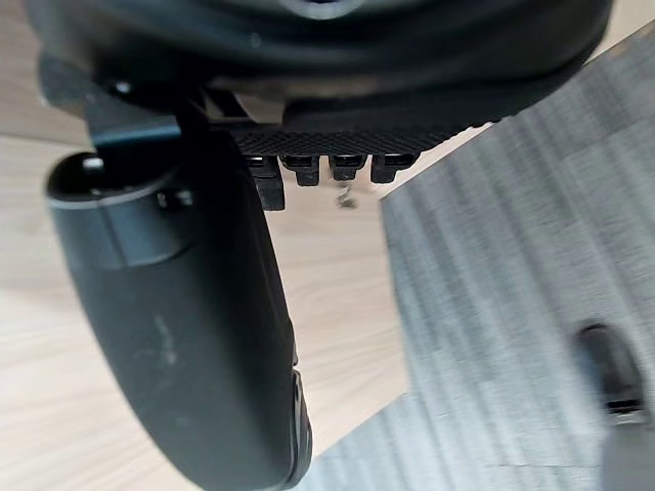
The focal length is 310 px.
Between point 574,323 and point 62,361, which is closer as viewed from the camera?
point 62,361

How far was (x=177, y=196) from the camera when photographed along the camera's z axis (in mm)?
48

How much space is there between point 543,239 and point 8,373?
0.708 m

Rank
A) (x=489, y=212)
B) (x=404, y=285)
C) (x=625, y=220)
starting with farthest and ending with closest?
(x=404, y=285)
(x=489, y=212)
(x=625, y=220)

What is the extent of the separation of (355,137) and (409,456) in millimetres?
872

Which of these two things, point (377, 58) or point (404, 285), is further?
point (404, 285)

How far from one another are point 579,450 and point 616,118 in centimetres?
54.0

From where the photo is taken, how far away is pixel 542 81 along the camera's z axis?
0.055 metres

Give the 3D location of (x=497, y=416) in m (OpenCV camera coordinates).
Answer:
(0.321, 0.327, 0.600)

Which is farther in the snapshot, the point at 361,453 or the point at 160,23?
the point at 361,453

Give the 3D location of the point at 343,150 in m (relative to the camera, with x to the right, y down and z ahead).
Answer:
(0.003, -0.027, 0.085)

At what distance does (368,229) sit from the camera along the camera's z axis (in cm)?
64.7

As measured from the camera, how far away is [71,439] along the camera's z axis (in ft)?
0.893

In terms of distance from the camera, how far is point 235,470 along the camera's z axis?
2.93 inches

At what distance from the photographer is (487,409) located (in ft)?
2.006

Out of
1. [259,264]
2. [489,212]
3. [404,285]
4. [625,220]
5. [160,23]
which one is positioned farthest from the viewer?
[404,285]

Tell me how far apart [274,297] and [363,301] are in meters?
0.532

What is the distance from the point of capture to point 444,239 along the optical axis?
0.653 metres

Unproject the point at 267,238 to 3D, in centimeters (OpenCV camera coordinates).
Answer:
(-1.5, -0.2, 7.1)

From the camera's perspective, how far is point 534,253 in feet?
1.780

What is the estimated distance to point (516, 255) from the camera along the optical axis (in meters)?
0.563

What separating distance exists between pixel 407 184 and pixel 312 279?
0.347 m

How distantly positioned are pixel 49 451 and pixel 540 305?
0.677 m
